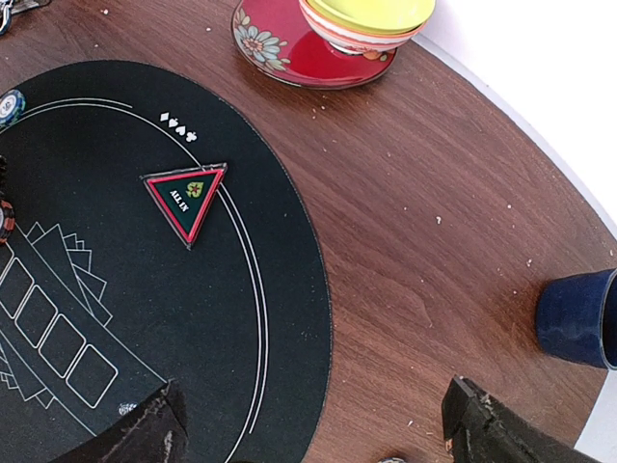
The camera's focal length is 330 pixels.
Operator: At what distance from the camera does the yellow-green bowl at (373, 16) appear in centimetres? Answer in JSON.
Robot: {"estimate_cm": 21.9}
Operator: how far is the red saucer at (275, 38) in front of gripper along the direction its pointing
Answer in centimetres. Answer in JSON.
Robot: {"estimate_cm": 25.3}
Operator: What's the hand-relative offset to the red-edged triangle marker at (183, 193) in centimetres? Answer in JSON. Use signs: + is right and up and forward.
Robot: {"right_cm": -9.9, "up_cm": 1.9, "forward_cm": 15.9}
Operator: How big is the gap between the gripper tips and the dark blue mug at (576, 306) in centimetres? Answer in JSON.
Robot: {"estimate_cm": 24.9}
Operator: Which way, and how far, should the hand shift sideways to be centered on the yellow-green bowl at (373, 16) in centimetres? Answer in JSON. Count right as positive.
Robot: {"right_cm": 4.5}
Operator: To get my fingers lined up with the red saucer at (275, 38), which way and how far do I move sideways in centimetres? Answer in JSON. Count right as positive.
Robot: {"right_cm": -3.8}
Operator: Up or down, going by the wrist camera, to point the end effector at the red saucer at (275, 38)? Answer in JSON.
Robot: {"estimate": "up"}
